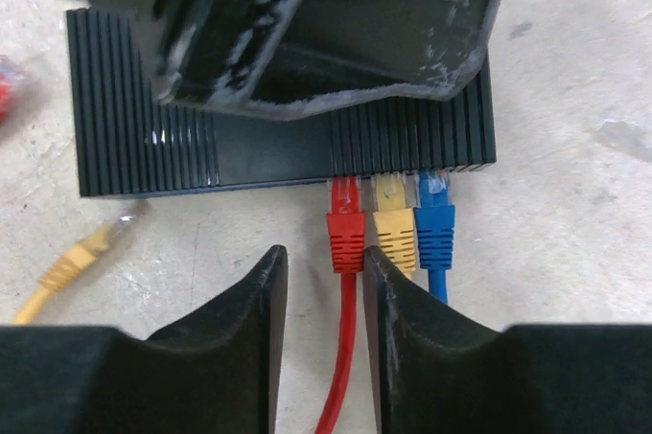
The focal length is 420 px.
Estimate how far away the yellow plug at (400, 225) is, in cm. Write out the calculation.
Actual span ≈ 1.3 cm
Endpoints: (376, 227), (414, 225)
Span in the image = √((414 - 376)² + (227 - 225)²) = 38 px
Distance from the camera = focal length · actual span / span in the image = 420 · 1.3 / 38 = 14.4 cm
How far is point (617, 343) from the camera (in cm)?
3.4
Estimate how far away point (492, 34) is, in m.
0.18
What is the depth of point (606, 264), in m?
0.17
